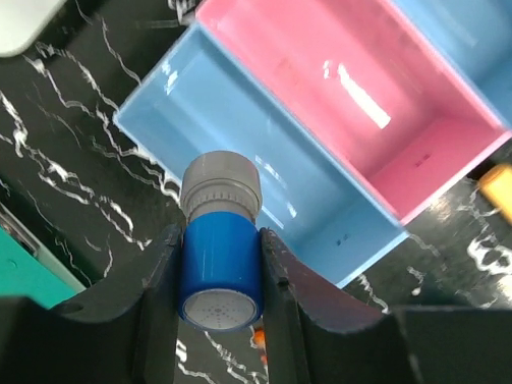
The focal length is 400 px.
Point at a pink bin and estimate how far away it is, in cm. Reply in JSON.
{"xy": [295, 9], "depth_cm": 26.8}
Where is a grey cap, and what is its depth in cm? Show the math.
Pixel: (221, 181)
Endpoints: (182, 186), (260, 186)
Span in pixels = 260 - 182 = 78 px
Physical span ~ 3.1 cm
Distance from the camera = focal length * physical span / span in pixels = 400 * 3.1 / 78 = 15.9 cm
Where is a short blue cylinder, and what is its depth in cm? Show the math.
Pixel: (221, 253)
Endpoints: (220, 212), (220, 330)
Span in pixels = 330 - 212 = 118 px
Physical span ~ 3.8 cm
Distance from the camera = focal length * physical span / span in pixels = 400 * 3.8 / 118 = 12.9 cm
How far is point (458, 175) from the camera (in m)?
0.217
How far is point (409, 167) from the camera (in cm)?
26.1
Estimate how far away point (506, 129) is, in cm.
21.0
